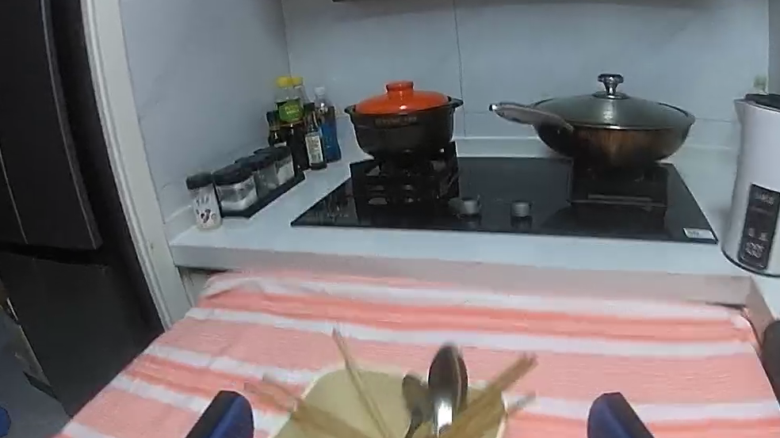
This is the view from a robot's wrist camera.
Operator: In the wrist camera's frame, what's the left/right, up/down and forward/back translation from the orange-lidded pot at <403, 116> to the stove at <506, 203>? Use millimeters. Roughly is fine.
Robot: right 191 mm, down 169 mm, back 12 mm
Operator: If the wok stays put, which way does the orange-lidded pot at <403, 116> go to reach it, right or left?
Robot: right
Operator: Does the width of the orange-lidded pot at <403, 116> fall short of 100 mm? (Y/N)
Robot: N
